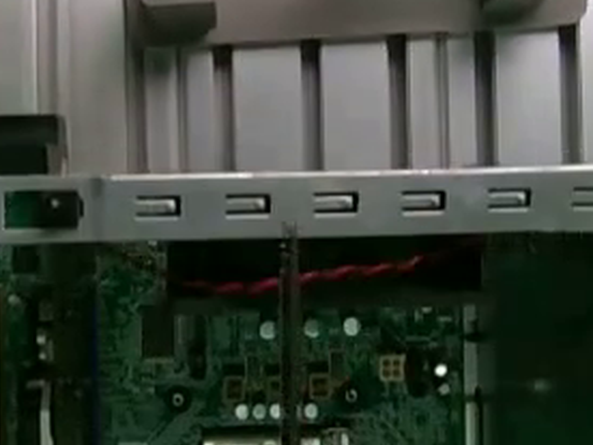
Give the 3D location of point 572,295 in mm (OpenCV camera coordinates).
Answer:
(89, 24, 283)

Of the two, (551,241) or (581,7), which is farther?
(581,7)

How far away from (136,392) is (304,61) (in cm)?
16.5

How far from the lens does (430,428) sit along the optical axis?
0.378 m

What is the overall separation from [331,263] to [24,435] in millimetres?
142

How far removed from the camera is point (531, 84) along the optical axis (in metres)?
0.395

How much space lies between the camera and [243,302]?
0.737 ft

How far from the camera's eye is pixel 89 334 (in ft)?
1.120

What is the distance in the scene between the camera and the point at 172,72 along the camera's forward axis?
1.239ft

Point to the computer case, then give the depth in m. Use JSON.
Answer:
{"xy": [415, 205], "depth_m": 0.215}

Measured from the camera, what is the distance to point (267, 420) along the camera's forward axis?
371 mm

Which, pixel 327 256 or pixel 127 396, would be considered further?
pixel 127 396

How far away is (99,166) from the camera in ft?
1.229

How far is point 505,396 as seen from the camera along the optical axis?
0.352 meters

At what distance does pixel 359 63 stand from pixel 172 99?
0.282ft

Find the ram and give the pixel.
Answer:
(288, 360)

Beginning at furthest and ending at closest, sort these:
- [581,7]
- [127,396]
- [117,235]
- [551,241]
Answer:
[581,7] → [127,396] → [551,241] → [117,235]

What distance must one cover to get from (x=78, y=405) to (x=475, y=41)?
23.5 cm

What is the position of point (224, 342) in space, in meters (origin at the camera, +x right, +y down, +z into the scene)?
(-0.031, 0.052, 0.369)
